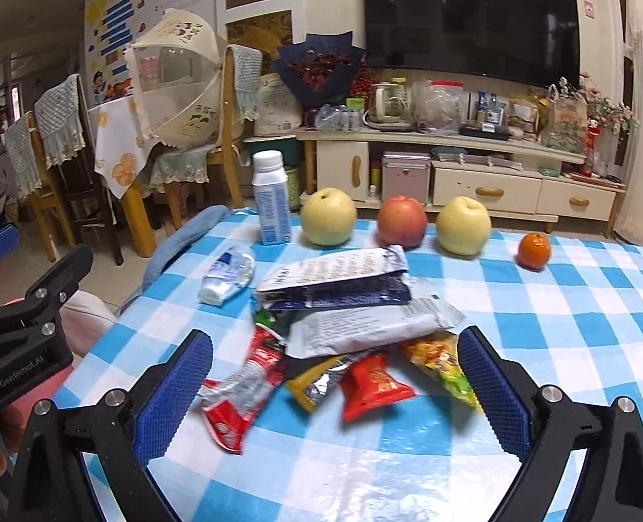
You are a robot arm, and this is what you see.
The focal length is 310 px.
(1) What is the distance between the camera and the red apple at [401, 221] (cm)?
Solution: 39.4 cm
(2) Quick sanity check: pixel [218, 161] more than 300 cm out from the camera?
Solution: no
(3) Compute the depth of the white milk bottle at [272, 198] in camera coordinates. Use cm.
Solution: 41.6 cm
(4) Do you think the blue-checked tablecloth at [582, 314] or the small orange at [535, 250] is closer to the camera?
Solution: the blue-checked tablecloth
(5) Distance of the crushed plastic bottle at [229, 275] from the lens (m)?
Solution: 0.361 m
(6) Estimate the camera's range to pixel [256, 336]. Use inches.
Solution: 9.9 in
